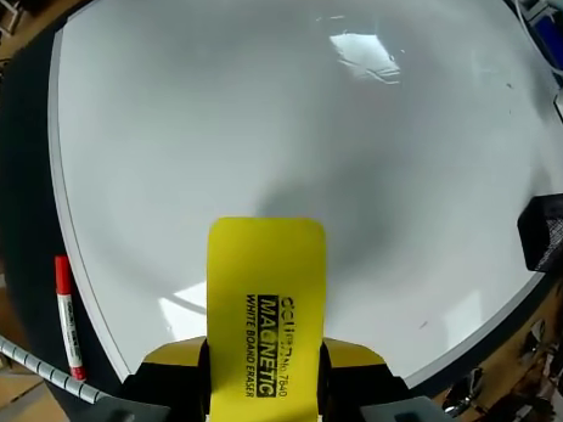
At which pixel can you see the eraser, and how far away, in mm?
[264, 311], 90 mm

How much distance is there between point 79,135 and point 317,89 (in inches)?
8.87

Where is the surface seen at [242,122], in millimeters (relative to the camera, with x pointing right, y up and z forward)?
(-30, 70, 191)

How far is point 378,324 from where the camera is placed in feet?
0.606

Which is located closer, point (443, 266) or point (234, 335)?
point (234, 335)

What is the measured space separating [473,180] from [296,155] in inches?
7.05

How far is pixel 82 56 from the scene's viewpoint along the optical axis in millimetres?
191

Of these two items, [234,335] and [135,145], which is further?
[135,145]

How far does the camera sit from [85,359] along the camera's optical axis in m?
0.170

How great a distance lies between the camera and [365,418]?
45 millimetres

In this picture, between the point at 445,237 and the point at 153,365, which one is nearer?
the point at 153,365

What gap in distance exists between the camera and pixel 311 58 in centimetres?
20.0

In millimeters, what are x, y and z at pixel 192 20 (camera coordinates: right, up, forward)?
(-86, 200, 199)

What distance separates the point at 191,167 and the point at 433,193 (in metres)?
0.202

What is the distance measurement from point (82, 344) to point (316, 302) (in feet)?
0.803

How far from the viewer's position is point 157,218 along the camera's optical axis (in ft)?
0.596

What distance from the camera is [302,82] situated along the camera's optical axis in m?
0.197

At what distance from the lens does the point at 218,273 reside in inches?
3.66
